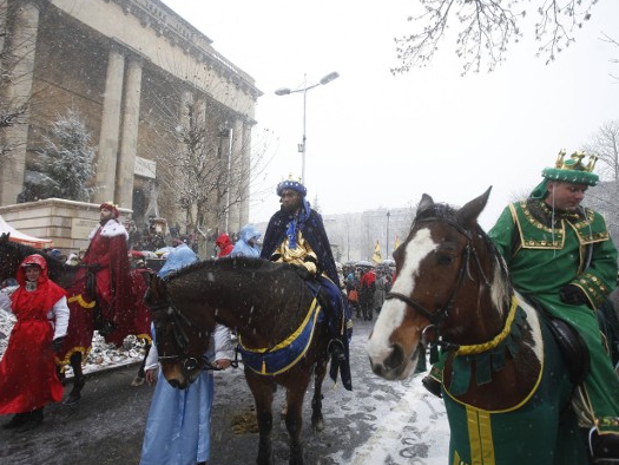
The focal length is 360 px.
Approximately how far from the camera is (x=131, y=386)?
6.07m

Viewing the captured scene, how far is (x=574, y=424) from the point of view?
2.07m

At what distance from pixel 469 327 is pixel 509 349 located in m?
0.25

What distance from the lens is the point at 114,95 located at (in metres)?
23.8

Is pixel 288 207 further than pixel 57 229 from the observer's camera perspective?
No

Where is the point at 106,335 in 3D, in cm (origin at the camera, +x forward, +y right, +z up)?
(580, -328, -167)

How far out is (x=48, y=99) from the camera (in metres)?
22.6

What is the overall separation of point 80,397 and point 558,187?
6579 mm

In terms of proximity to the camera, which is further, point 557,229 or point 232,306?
point 232,306

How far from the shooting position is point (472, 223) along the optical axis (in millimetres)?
1875

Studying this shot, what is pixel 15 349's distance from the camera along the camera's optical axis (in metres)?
4.38

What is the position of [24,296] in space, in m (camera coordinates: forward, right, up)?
(4.57, -3.64, -0.82)

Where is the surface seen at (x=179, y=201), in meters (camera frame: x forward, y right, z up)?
(14.98, -5.39, 1.29)

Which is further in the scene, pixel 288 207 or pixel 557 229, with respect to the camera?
pixel 288 207

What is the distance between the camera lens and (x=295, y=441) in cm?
335

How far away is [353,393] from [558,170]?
498cm

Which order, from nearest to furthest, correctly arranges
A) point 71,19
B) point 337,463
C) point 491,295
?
point 491,295 < point 337,463 < point 71,19

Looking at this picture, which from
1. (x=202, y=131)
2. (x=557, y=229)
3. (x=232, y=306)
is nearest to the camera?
(x=557, y=229)

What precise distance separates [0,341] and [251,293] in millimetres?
7323

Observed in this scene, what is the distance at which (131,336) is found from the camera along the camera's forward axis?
9102mm

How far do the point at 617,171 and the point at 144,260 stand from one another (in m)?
37.9

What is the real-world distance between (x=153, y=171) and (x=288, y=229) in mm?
27222

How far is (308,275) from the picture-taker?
12.8 feet
